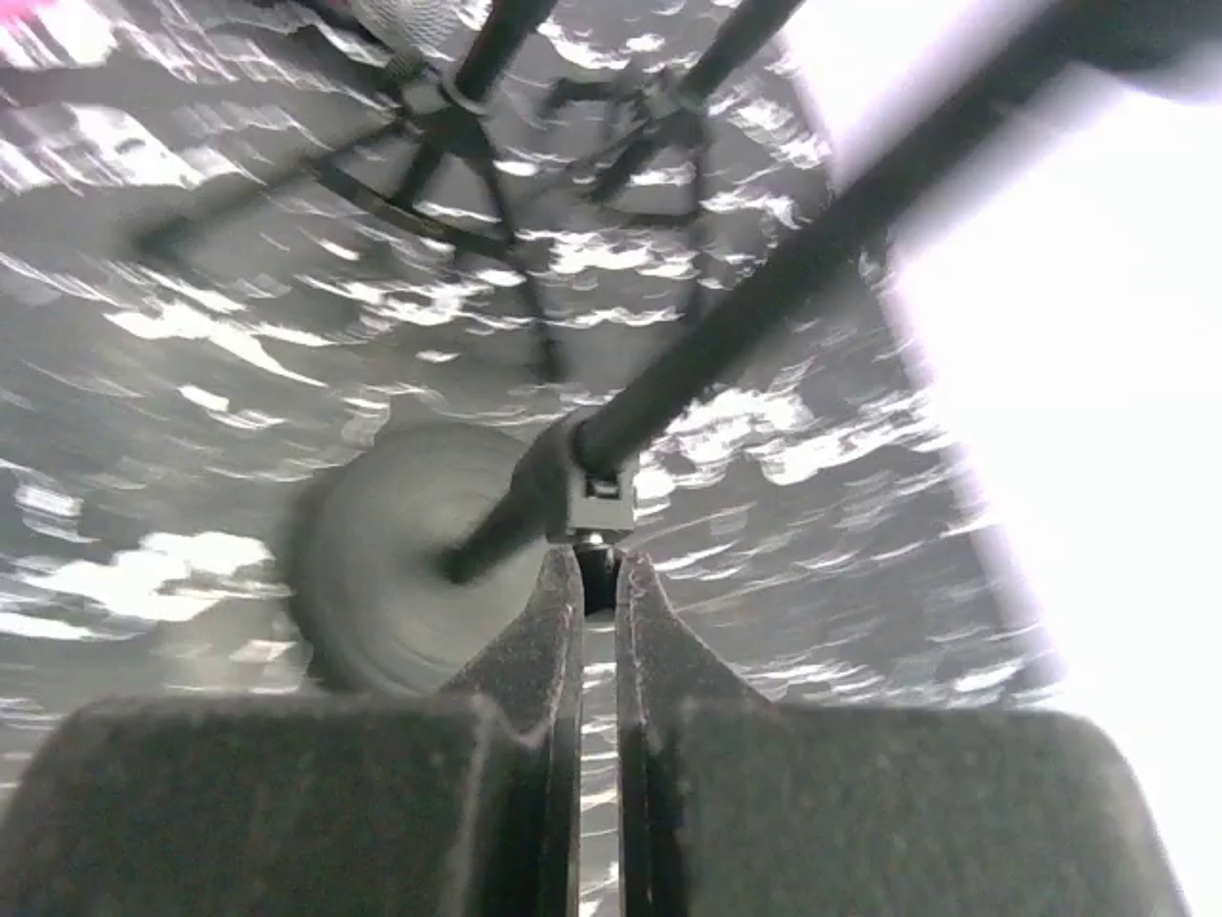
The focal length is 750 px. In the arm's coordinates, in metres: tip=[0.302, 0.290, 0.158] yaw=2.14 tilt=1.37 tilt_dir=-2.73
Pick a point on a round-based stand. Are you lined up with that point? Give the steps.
Round-based stand: pixel (388, 625)
Going straight down, the gripper lands at: (349, 672)
Gap right in the image ≈ 0.010 m
Gap up in the image ≈ 0.017 m
Image right, in the arm's axes = (cos(yaw), sin(yaw)) = (cos(2.14), sin(2.14)) = (-0.539, 0.842)
Image up, in the arm's axes = (-sin(yaw), cos(yaw)) = (-0.842, -0.539)
Move = gap right × image right + gap up × image up = 0.010 × (-0.539, 0.842) + 0.017 × (-0.842, -0.539) = (-0.020, -0.001) m
Goal = tip + move = (0.302, 0.290) + (-0.020, -0.001) = (0.282, 0.289) m
Distance to move = √((-0.020)² + (-0.001)²) = 0.02002 m
Lined up (within 0.02 m)? 0.02002 ≥ 0.02, so no
